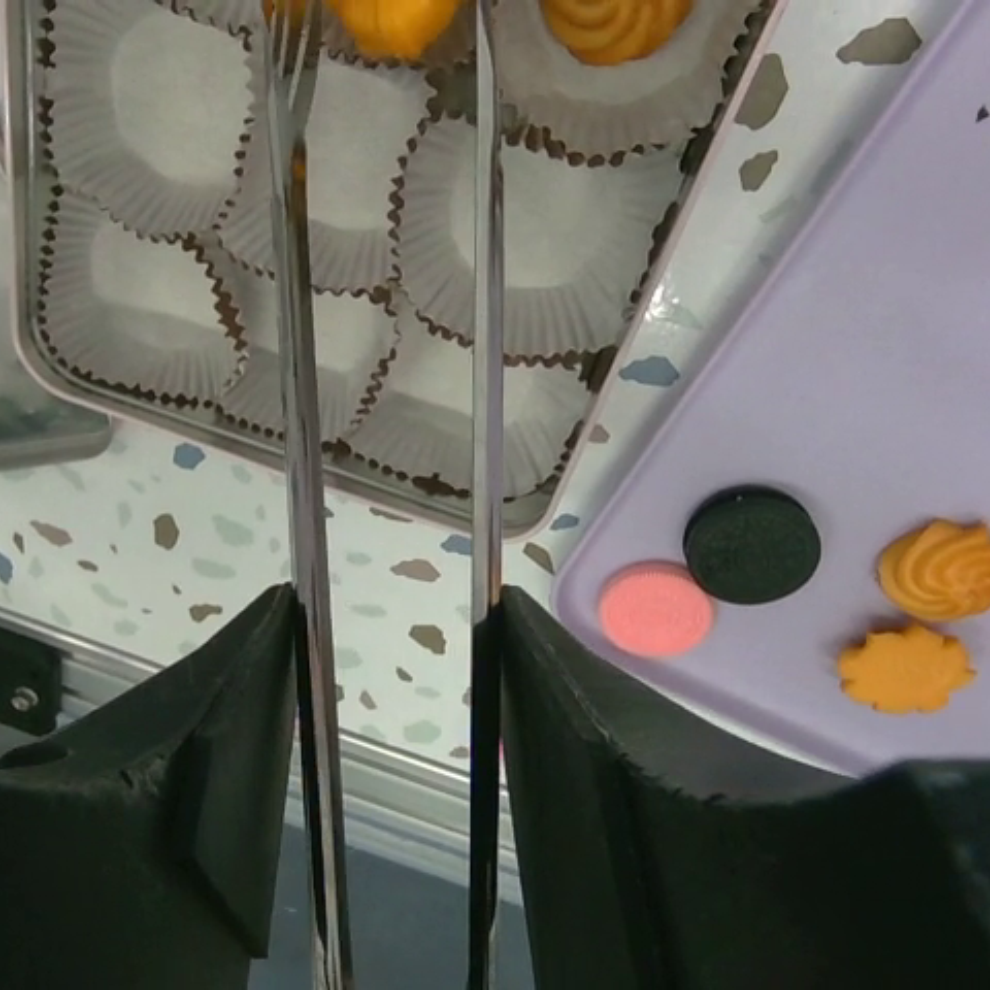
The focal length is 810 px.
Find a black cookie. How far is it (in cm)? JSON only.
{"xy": [751, 545], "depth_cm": 29.0}
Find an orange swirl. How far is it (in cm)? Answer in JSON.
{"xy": [945, 572], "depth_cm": 27.8}
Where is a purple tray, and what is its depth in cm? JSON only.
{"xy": [875, 390], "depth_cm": 26.1}
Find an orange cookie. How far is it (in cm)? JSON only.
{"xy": [904, 671], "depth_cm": 30.4}
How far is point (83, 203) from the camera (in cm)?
25.9
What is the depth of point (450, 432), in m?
0.294
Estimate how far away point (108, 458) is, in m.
0.350
